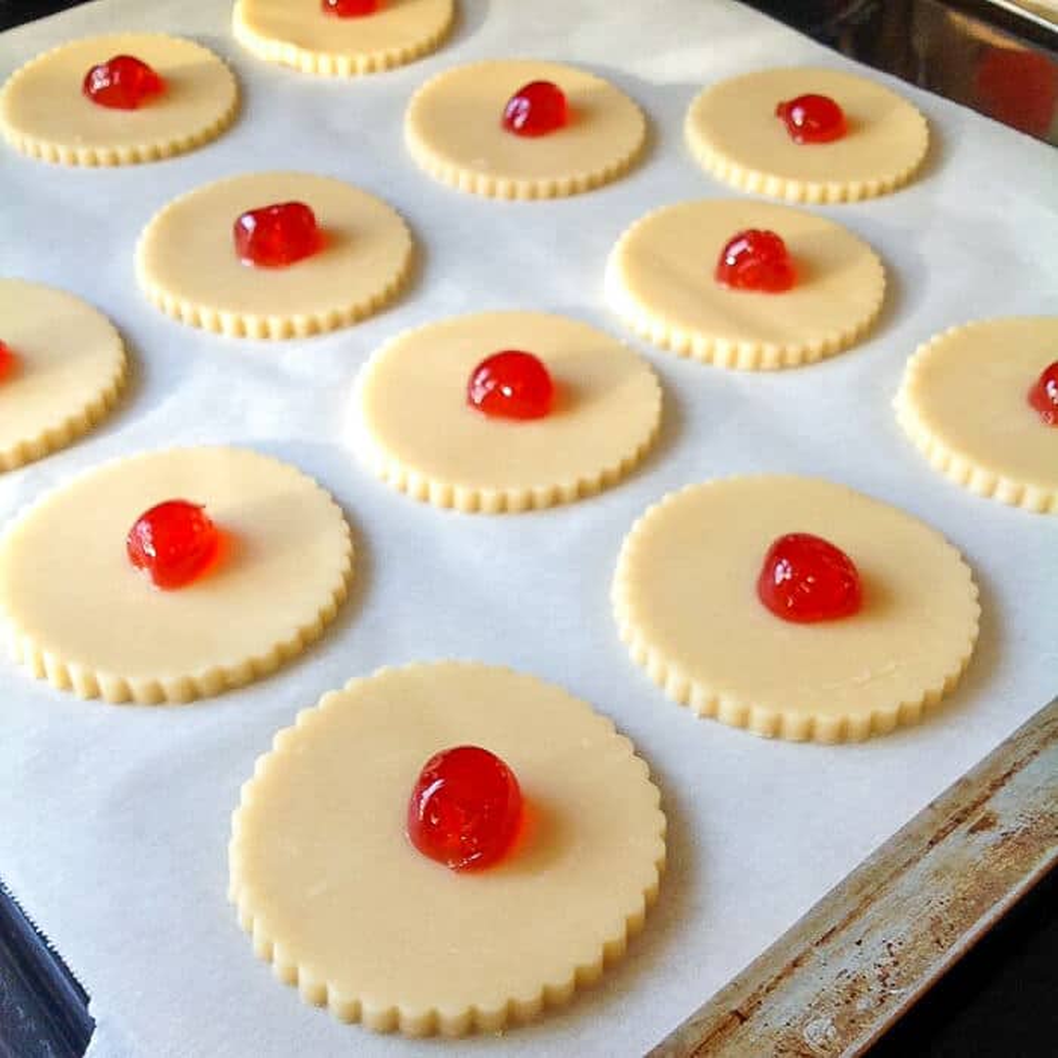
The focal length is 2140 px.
**Question:** How far does the camera sit from the pale cookie dough at pixel <411, 901> (meters)?
**Answer:** 0.329 m.

**Question:** Before the grasp: does the pale cookie dough at pixel <411, 901> fit within a 0.04 m grip aperture? True or false?
**Answer:** False.

**Question:** Let's figure out how wide the glossy cherry at pixel <464, 807> is. [meters]
**Answer:** 0.017 m.

